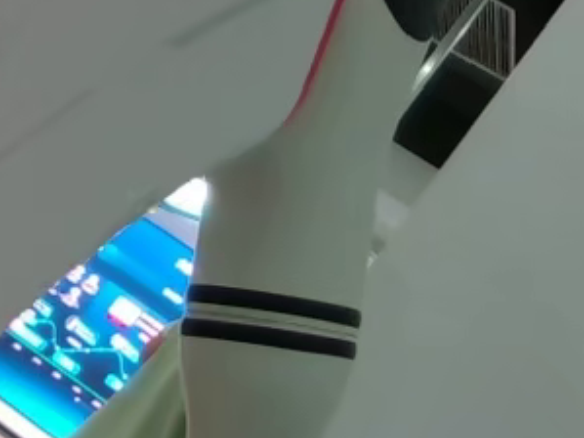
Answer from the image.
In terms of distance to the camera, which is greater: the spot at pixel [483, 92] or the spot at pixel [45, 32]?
The spot at pixel [483, 92]

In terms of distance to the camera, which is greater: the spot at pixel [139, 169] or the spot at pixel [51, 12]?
The spot at pixel [139, 169]

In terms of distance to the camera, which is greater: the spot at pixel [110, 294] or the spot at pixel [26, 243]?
The spot at pixel [110, 294]

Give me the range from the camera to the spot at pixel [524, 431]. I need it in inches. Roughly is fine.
~24 in

